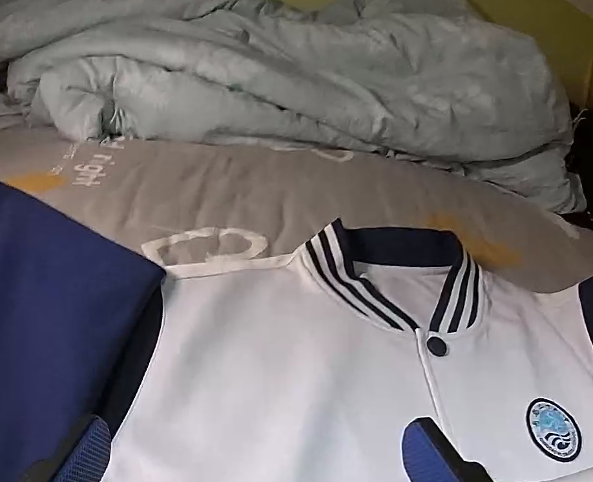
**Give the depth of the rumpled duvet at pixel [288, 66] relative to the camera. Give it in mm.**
620 millimetres.

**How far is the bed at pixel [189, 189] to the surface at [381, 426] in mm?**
369 millimetres.

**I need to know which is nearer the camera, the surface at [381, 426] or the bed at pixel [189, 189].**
The surface at [381, 426].

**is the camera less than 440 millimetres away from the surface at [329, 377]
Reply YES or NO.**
YES.

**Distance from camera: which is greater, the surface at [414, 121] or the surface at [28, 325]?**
The surface at [414, 121].

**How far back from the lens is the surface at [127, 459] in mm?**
171 millimetres.

